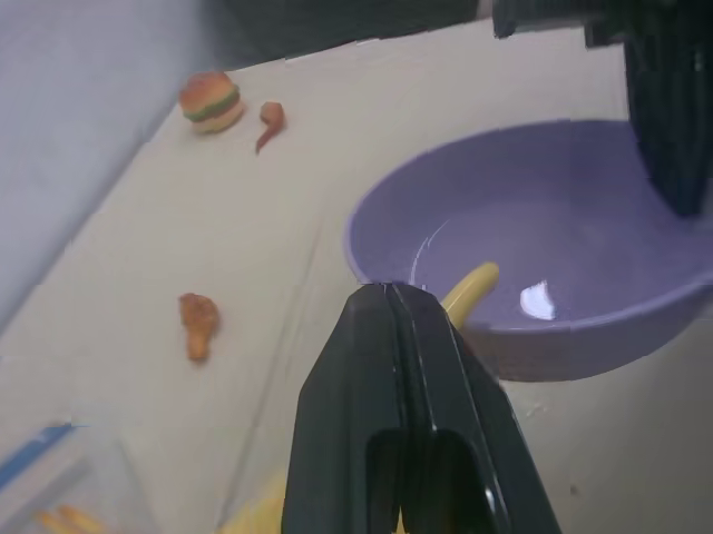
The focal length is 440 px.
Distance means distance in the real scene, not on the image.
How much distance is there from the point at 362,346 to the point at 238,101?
0.703 metres

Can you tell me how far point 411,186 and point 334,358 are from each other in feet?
0.531

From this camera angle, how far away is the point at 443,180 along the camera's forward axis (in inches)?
8.61

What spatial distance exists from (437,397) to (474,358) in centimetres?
1.2

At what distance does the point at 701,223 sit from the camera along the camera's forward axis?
13.6cm

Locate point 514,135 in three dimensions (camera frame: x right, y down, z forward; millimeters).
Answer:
(79, -67, 213)

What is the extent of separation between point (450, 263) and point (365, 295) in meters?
0.130

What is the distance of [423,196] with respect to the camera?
8.58 inches

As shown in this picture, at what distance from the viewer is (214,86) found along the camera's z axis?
0.684 m

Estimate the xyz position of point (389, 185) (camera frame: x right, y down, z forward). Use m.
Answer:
(0.018, -0.042, 0.214)

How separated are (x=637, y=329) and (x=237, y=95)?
2.263ft

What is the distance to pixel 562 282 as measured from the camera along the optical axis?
0.178 meters

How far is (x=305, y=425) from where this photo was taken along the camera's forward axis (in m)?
0.063

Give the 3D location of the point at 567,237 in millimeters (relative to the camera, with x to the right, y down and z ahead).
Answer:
(94, -15, 191)

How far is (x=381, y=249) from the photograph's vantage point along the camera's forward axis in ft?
0.657

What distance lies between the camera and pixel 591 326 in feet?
0.368

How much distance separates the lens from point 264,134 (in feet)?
2.101

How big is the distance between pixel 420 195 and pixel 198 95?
59.4 cm
